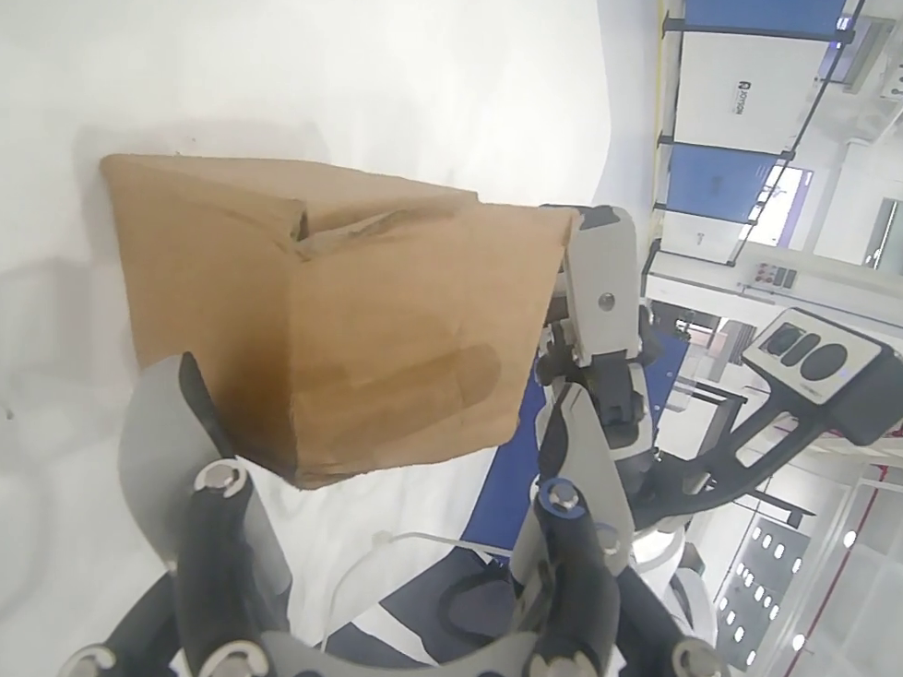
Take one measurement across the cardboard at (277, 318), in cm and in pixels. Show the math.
Actual size ≈ 12.6 cm
Edge pixels: (127, 291), (530, 365)
Size in pixels = √((530 − 127)² + (365 − 291)²) = 410 px
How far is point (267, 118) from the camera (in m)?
0.16
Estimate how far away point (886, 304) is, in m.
4.41
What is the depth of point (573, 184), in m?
0.49
